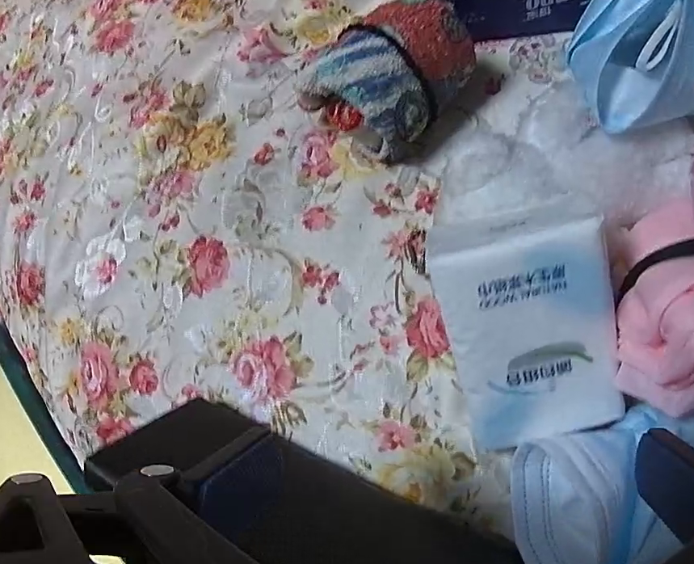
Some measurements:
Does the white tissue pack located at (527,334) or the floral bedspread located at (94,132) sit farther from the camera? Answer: the floral bedspread
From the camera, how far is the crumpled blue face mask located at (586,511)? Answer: 155 mm
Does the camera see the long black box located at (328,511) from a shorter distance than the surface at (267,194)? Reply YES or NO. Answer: YES
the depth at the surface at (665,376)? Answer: 148 mm
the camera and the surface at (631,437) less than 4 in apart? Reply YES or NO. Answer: NO
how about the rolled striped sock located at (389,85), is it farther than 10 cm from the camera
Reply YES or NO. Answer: YES
